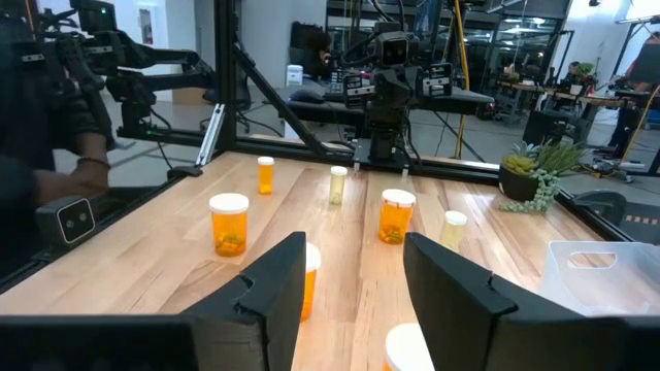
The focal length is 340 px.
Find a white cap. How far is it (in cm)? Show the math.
Location: (228, 204)
Edge pixels: (209, 203), (249, 203)
Apparent size = 249 − 209 = 40 px
Real size ≈ 4.3 cm
Distance from the camera = focal length × real size / apparent size = 340 × 4.3 / 40 = 36.5 cm
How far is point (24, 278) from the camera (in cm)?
33.1
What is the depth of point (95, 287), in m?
0.329
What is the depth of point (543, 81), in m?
4.081
